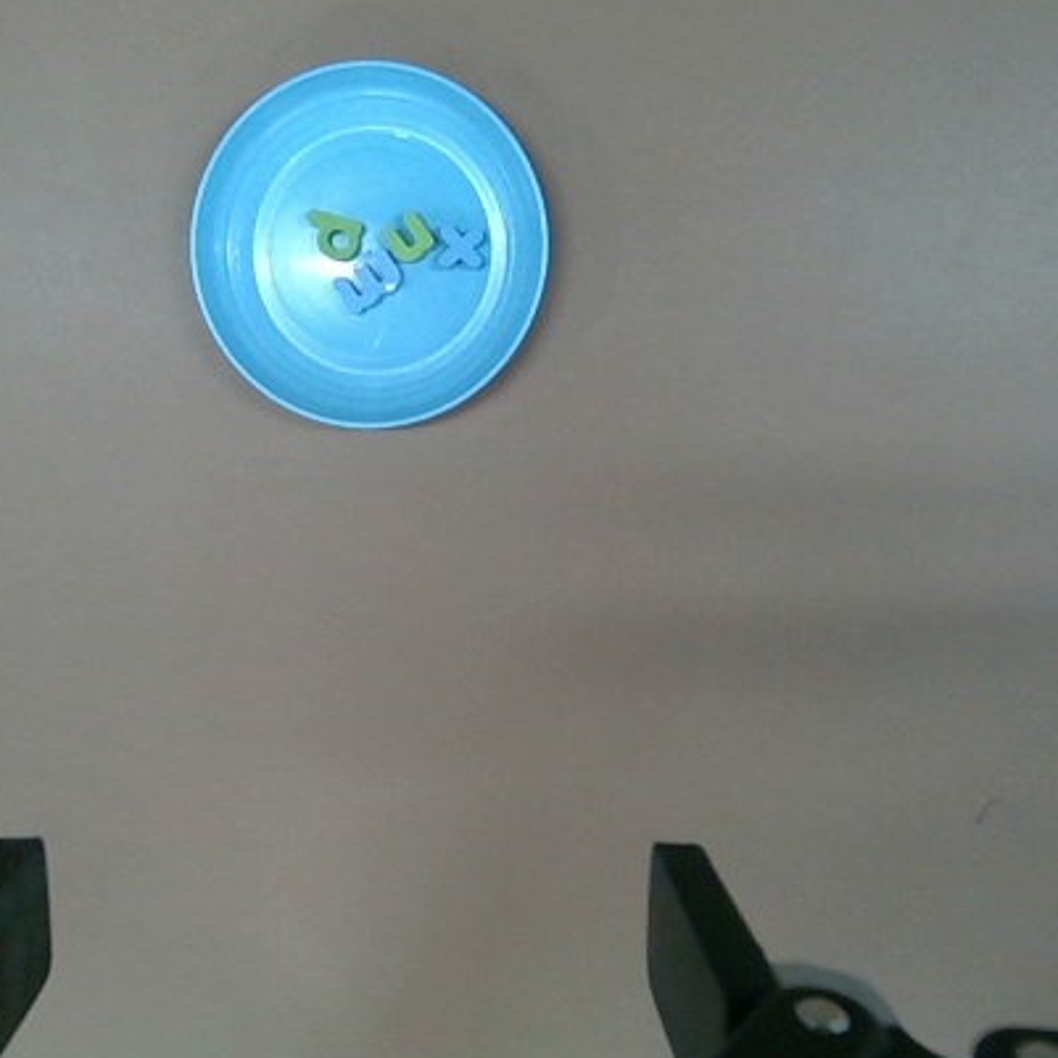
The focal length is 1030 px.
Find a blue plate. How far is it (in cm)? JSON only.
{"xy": [370, 233], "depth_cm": 58.4}
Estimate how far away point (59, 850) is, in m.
0.659
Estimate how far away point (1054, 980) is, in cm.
63.5
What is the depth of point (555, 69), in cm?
57.1
